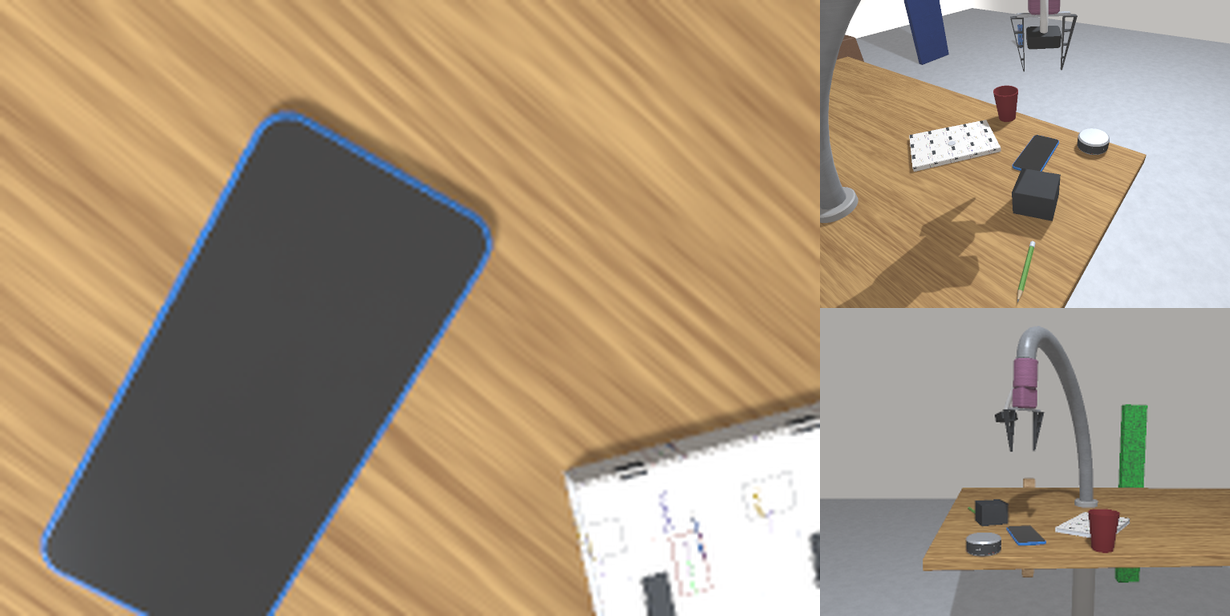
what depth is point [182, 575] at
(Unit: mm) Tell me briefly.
Point [182, 575] sits about 319 millimeters away.
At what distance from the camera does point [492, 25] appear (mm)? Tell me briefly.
312 millimeters.
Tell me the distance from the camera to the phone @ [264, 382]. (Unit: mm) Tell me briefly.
Roughly 312 millimeters.
